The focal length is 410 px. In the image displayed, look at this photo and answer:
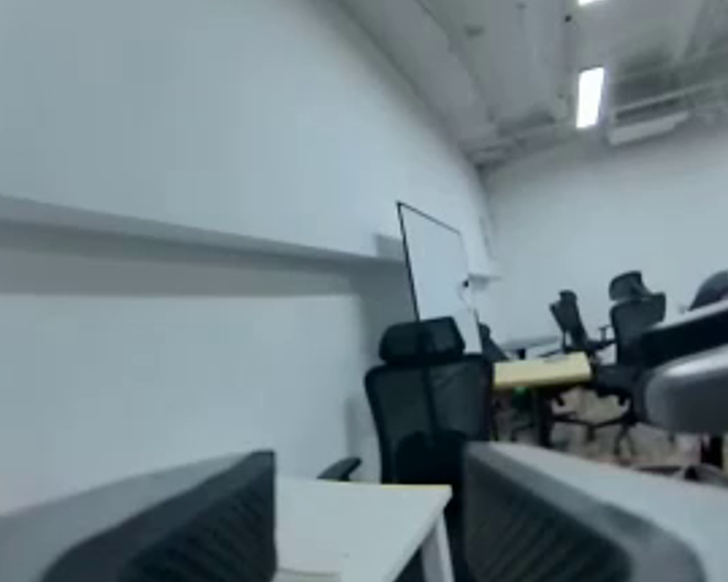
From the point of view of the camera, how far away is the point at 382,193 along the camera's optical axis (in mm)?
1936

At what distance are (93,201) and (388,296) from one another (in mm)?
1584

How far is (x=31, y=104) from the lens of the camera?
57.7cm

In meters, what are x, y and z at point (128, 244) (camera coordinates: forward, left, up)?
(0.907, 0.576, 0.106)

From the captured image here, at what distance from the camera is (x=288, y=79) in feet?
4.494

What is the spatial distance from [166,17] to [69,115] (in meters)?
0.457

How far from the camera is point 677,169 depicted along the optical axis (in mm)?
3728

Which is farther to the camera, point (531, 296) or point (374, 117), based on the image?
point (531, 296)

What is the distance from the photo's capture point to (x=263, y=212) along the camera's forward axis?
1147mm

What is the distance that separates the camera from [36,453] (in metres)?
0.649

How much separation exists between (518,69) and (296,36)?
231.4 cm

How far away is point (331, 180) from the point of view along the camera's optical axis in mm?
1531

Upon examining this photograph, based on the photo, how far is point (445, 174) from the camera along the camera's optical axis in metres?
3.094

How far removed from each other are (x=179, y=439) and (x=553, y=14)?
3267 millimetres

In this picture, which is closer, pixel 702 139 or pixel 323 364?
pixel 323 364

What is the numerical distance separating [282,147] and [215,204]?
409mm

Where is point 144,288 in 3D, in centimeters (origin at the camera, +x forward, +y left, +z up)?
(93.3, 54.1, 0.0)

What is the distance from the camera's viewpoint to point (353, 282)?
1823mm

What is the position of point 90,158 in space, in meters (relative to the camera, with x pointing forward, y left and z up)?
(0.688, 0.543, 0.256)

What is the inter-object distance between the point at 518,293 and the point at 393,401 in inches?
127.74

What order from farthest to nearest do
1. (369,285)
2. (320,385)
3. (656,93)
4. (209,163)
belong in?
1. (656,93)
2. (369,285)
3. (320,385)
4. (209,163)

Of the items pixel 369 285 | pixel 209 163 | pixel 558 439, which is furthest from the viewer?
pixel 558 439

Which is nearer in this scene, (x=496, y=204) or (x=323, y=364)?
(x=323, y=364)
